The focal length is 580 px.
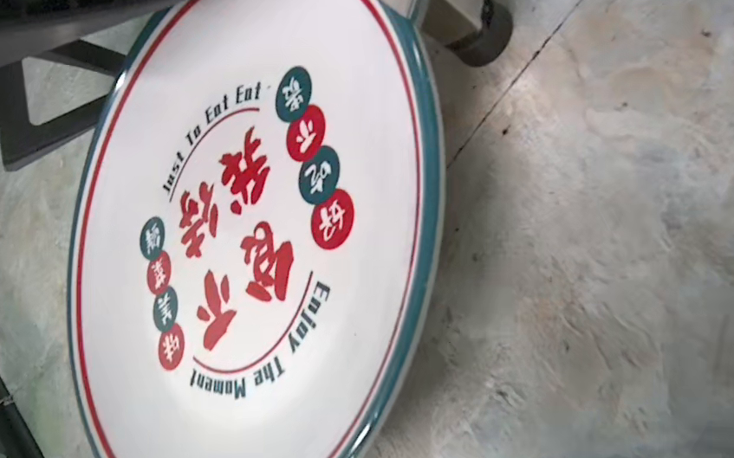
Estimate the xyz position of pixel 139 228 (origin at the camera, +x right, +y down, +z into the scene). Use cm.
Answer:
(-9.9, 0.0, 24.4)

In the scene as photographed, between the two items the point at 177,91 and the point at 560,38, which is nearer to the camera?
the point at 560,38

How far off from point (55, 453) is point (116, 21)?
0.226 meters

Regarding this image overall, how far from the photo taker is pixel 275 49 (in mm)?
205

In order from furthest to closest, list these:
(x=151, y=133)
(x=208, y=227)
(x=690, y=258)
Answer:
(x=151, y=133) → (x=208, y=227) → (x=690, y=258)

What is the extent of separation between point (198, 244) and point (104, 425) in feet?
0.260

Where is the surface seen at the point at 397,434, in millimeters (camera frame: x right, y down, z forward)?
(8, 55, 165)

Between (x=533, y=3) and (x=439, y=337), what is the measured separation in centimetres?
8.5

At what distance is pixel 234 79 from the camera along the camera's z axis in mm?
220

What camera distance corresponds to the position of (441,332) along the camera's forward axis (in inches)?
6.41

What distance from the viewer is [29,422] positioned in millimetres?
316

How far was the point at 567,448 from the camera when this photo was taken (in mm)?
137

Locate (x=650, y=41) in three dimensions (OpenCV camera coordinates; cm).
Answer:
(6.2, -3.9, 14.4)

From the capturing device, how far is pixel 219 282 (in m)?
0.214

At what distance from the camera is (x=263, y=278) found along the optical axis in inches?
7.88

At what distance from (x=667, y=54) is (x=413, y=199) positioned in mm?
61

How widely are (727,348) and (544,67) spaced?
74 millimetres

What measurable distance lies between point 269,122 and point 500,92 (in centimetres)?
8.1

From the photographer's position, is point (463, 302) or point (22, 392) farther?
point (22, 392)

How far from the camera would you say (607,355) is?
0.448ft

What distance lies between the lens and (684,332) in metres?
0.129

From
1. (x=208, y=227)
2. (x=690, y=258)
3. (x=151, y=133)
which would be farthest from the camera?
(x=151, y=133)

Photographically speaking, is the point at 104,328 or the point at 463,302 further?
the point at 104,328
